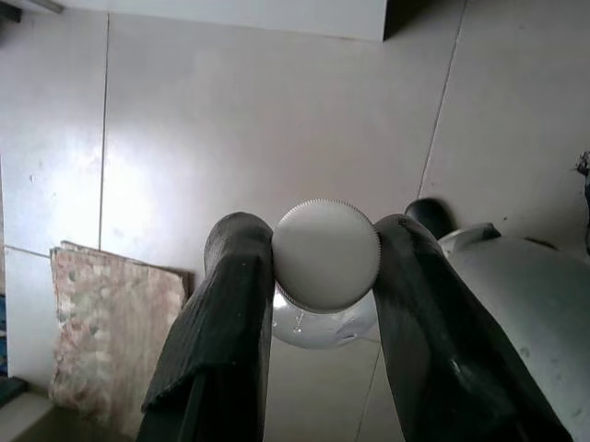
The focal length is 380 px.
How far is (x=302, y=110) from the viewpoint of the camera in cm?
61.9

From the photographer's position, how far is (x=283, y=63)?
0.611m

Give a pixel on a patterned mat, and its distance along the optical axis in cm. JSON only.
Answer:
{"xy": [115, 332], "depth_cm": 80.0}

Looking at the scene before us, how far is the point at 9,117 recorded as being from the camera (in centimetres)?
74.9

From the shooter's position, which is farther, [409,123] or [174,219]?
[174,219]

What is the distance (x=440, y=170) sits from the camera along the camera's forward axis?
22.88 inches

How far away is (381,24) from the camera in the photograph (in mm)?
497

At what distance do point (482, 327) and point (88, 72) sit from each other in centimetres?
81.7

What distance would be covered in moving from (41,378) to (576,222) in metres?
1.152

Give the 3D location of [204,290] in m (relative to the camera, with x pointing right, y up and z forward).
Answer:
(-0.017, -0.013, 0.068)

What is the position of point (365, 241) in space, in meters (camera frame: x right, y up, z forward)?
(0.016, -0.005, 0.088)

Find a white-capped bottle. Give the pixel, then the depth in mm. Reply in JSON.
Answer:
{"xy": [324, 259], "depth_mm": 87}

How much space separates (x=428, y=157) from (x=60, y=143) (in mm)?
701

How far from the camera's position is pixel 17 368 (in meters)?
0.885

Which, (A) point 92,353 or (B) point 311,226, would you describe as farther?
(A) point 92,353

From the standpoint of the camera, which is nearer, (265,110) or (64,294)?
(265,110)

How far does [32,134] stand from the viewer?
0.748 m

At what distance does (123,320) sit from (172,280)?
161mm

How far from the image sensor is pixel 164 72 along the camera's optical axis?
26.05 inches
